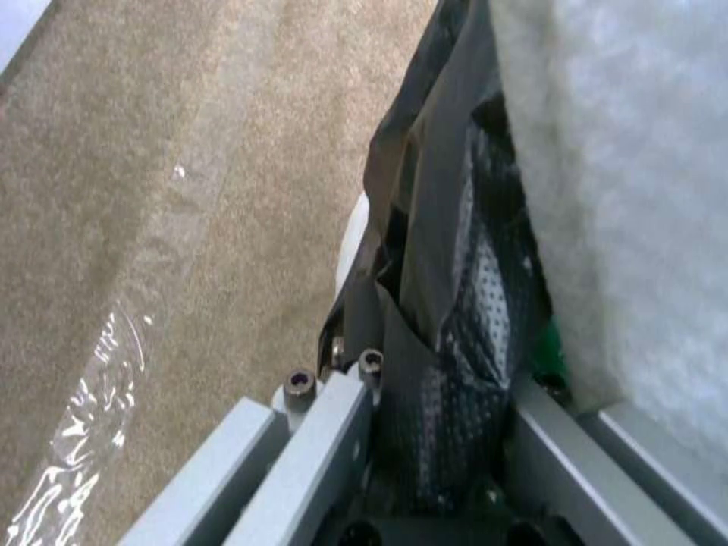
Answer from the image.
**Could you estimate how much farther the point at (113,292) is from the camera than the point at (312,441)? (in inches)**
Something like 10.2 inches.

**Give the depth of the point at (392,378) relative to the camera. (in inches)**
Maybe 3.3 inches.

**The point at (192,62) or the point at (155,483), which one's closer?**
The nearer one is the point at (155,483).

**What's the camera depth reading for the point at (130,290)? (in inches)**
About 13.2 inches.

